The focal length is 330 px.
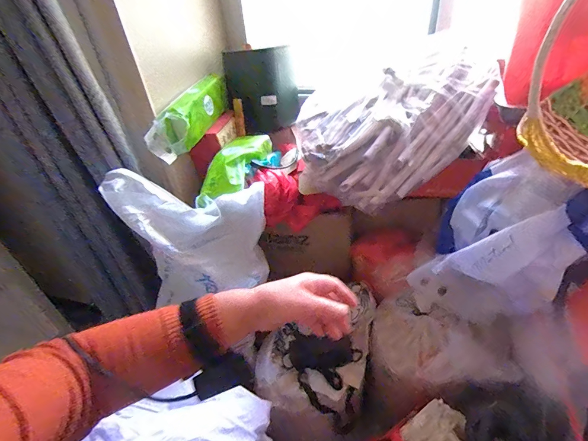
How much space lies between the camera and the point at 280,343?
102.2cm

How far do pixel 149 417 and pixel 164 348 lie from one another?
1.473 feet

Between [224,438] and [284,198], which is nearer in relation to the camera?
[224,438]

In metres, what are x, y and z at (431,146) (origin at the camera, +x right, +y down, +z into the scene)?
(0.314, -0.170, 0.759)

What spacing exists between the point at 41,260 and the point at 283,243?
37.66 inches

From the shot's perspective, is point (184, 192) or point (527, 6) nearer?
point (527, 6)

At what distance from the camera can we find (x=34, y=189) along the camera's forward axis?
0.986 m

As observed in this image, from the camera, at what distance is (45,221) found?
44.36 inches

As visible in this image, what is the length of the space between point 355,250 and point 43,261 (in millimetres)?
1183

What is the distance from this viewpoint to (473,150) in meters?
0.936

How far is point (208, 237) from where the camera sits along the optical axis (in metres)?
0.892

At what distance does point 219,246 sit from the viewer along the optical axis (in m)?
0.925

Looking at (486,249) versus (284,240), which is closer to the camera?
(486,249)

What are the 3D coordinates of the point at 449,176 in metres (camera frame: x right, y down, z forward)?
(0.449, -0.126, 0.960)

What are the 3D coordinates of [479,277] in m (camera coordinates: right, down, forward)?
(0.379, 0.115, 0.678)

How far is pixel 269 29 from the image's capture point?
117.3 cm

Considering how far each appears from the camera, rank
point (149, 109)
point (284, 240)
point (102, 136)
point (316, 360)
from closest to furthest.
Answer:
point (102, 136)
point (316, 360)
point (284, 240)
point (149, 109)

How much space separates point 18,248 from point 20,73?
844mm

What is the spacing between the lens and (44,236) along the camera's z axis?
1183 millimetres

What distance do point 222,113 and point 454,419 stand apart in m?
1.046

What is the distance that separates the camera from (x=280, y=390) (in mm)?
951

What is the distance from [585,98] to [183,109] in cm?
90.0

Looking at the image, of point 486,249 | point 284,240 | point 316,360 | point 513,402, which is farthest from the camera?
point 284,240
